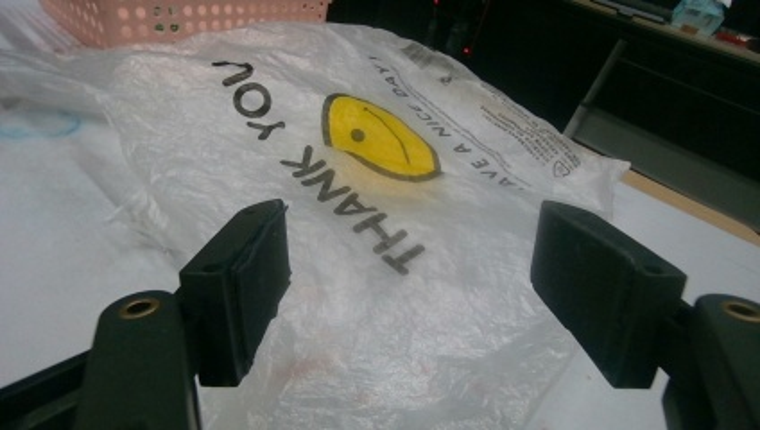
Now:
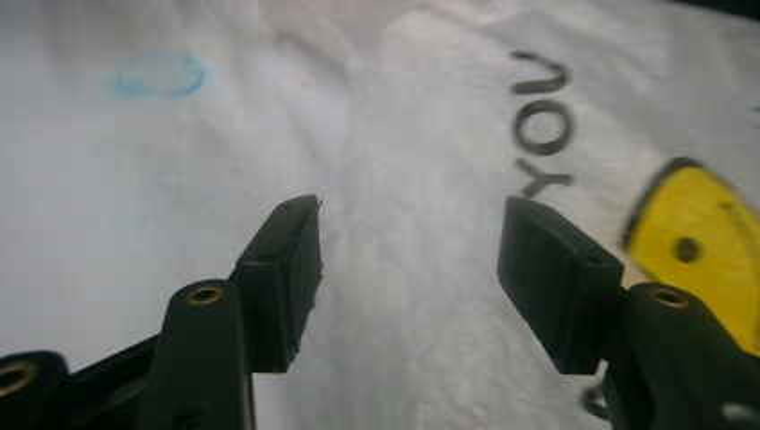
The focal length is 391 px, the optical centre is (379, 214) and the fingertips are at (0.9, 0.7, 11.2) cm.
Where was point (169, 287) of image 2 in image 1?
[69, 248]
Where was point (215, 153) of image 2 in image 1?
[98, 167]
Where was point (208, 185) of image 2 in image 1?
[94, 186]
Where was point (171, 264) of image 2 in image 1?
[68, 234]
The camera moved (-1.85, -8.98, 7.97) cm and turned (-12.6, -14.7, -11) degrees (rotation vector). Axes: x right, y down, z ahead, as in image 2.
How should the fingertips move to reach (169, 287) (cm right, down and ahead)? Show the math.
In image 1: (69, 248)
Lens distortion: small
With the camera's turn undone = (69, 248) rotated by (12.6, 14.7, 11) degrees = (210, 119)
Parallax in y = 119 − 287 = -168 px
Pixels from centre = 119 − 214 = -95 px
Depth = (focal length × move down − pixels from centre × move ahead) ÷ parallax = (391 × (-8.98) − (-95) × 7.97) ÷ (-168) = (-3511.18 − (-757.15)) ÷ (-168) = -2754.03 ÷ (-168) = 16.4 cm
Right of the camera = (x − centre x) × depth ÷ focal length = (169 − 379) × 16.4 ÷ 391 = -8.8 cm
Down from the camera = (y − centre y) × depth ÷ focal length = (287 − 214) × 16.4 ÷ 391 = 3.1 cm
From the fingertips = (right, down, depth) − fingertips = (-8.8, 3.1, 16.4) − (0.9, 0.7, 11.2) = (-9.7, 2.4, 5.2) cm
Would closing now pinch that exact spot? no
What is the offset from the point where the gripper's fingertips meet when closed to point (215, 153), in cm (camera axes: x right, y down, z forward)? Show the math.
In image 1: (98, 167)
Lens distortion: small
With the camera's turn undone = (98, 167) rotated by (12.6, 14.7, 11) degrees = (237, 47)
Parallax in y = 47 − 153 = -106 px
Pixels from centre = 47 − 214 = -167 px
Depth = (focal length × move down − pixels from centre × move ahead) ÷ parallax = (391 × (-8.98) − (-167) × 7.97) ÷ (-106) = (-3511.18 − (-1330.99)) ÷ (-106) = -2180.19 ÷ (-106) = 20.6 cm
Right of the camera = (x − centre x) × depth ÷ focal length = (215 − 379) × 20.6 ÷ 391 = -8.6 cm
Down from the camera = (y − centre y) × depth ÷ focal length = (153 − 214) × 20.6 ÷ 391 = -3.2 cm
From the fingertips = (right, down, depth) − fingertips = (-8.6, -3.2, 20.6) − (0.9, 0.7, 11.2) = (-9.5, -3.9, 9.4) cm
Would closing now pinch that exact spot? no
